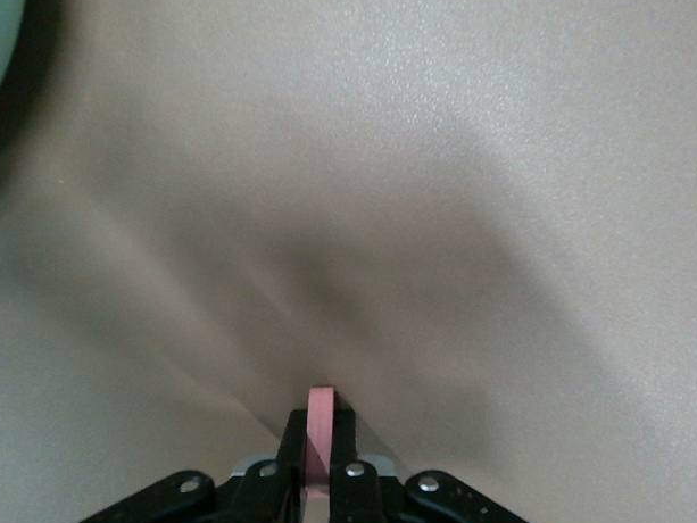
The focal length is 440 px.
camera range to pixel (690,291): 13.2 cm.
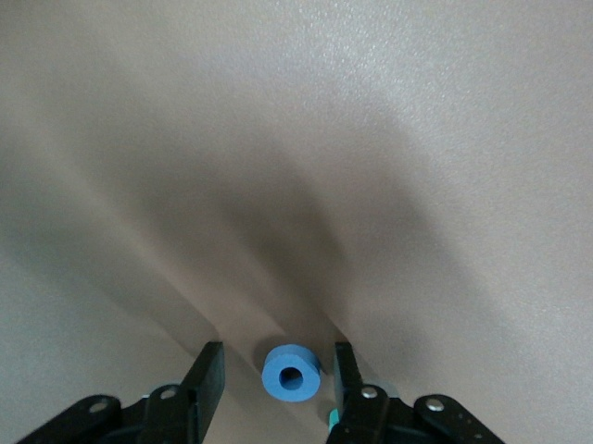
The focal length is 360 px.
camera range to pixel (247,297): 15.0 cm.
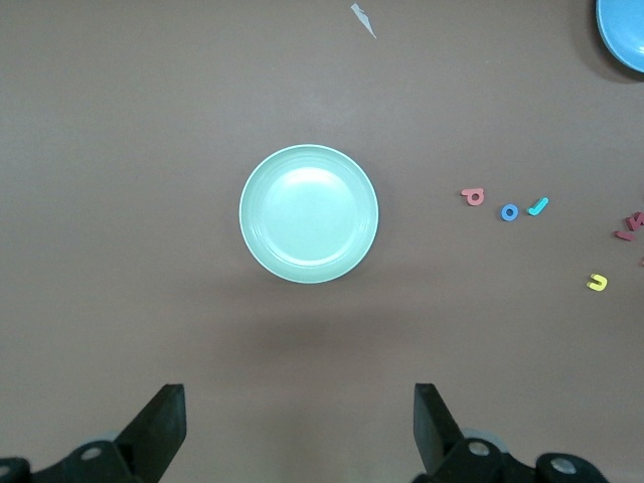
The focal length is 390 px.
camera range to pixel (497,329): 60.9 cm.
